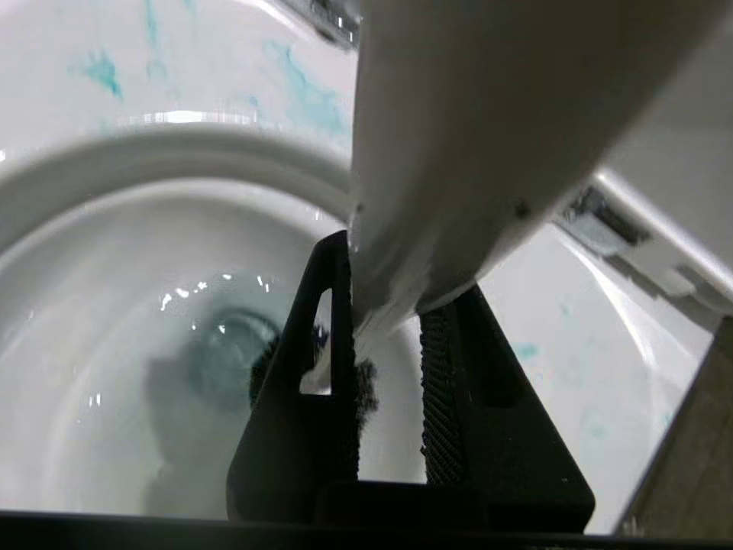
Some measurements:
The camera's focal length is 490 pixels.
Query: What depth does the camera see the cleaner at [305, 98] at?
A) 13 cm B) 24 cm C) 47 cm
Result: B)
Query: hey which is further back, the spot at [52, 95] or the spot at [298, 177]
A) the spot at [298, 177] B) the spot at [52, 95]
Result: A)
Query: Identify the one closer to the camera: the spot at [538, 263] or the spot at [402, 393].
A) the spot at [538, 263] B) the spot at [402, 393]
Result: A)
Query: the camera and the spot at [89, 312] less than 17 cm apart?
A) Yes B) No
Result: B)
